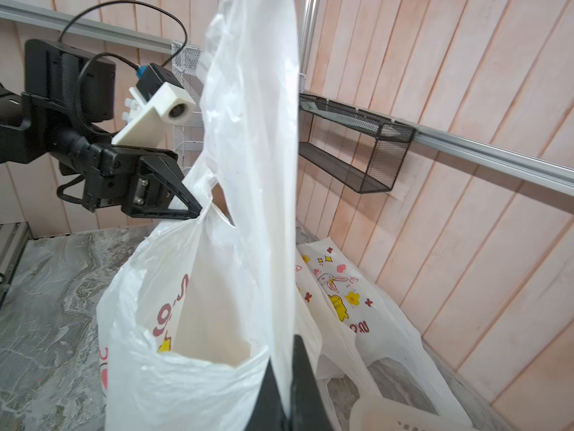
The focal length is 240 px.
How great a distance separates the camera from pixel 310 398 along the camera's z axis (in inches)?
2.61

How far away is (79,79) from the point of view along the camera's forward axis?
0.735ft

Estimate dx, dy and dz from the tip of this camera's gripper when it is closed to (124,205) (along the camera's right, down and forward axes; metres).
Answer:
(-0.178, -0.059, 0.166)

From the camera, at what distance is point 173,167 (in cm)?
26.4

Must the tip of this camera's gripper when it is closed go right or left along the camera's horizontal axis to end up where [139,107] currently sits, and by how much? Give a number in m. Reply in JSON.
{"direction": "left", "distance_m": 0.162}

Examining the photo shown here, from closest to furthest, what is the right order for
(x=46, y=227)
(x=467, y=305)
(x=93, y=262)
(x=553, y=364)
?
(x=553, y=364) → (x=467, y=305) → (x=93, y=262) → (x=46, y=227)

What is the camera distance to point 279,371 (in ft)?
0.226

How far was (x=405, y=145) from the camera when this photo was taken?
48.4cm

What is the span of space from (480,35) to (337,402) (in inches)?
24.90

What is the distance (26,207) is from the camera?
600 millimetres

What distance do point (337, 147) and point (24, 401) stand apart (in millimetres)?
762

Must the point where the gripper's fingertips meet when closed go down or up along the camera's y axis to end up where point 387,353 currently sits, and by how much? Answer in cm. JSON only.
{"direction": "down", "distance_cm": 19.8}

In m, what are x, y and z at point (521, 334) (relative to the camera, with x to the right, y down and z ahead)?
(0.410, 0.193, 0.416)

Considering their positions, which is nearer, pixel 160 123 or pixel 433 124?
pixel 160 123

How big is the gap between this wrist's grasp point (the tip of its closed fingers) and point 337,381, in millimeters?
387

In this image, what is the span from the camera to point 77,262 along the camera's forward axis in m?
0.541

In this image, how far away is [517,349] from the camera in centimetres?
42.3

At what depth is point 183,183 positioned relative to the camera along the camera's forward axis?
0.260 m

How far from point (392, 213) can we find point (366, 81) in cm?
32.3

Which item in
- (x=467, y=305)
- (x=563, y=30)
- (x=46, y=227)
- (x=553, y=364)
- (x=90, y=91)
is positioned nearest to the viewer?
(x=90, y=91)

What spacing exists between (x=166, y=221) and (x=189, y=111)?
0.112 m

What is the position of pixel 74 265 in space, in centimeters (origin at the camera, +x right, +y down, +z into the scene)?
(-46.4, 10.2, 53.3)

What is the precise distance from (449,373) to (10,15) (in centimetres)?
103.5

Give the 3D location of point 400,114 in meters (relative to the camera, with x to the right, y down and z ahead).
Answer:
(0.262, -0.219, 0.550)

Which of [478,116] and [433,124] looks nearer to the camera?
[478,116]

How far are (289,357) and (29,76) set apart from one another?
33.4cm

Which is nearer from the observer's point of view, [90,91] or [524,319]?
[90,91]
